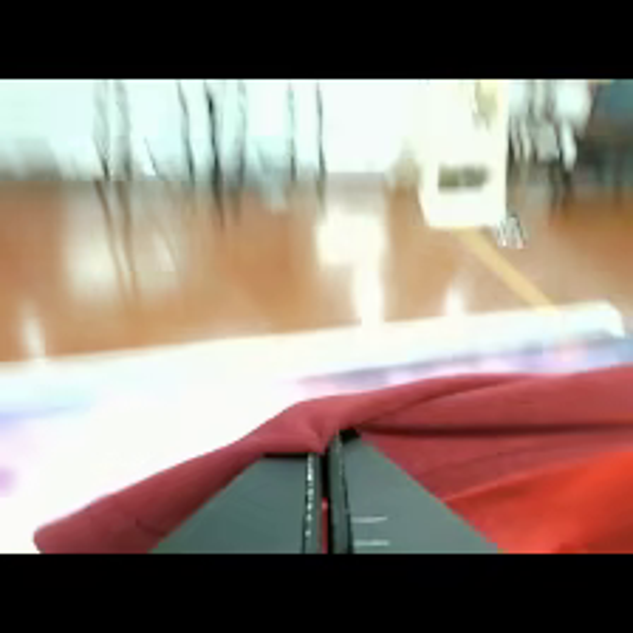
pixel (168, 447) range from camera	1.01 m
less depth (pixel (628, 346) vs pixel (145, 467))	pixel (145, 467)
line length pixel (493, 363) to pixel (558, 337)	0.18 m
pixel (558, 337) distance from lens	1.34 m
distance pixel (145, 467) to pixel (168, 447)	0.05 m
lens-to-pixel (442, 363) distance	1.25 m
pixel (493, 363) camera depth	1.26 m
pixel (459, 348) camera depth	1.29 m
